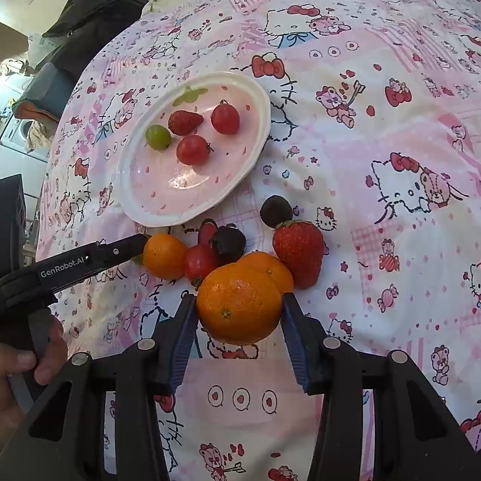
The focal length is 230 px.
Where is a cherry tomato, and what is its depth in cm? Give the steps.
Location: (200, 262)
Opposite edges: (185, 272), (212, 250)
Apparent size = sqrt((212 - 185)**2 + (272 - 250)**2) = 35 px
Real size ~ 2.8 cm
Distance from the camera = focal length * real size / apparent size = 230 * 2.8 / 35 = 18.4 cm
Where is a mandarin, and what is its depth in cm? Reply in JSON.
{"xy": [239, 303], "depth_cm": 10.2}
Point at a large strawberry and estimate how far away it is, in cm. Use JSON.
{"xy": [300, 252], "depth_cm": 14.4}
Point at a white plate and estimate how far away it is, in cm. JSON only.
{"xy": [260, 113], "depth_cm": 19.8}
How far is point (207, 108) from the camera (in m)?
0.247
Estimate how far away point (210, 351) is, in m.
0.166
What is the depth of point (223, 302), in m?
0.103
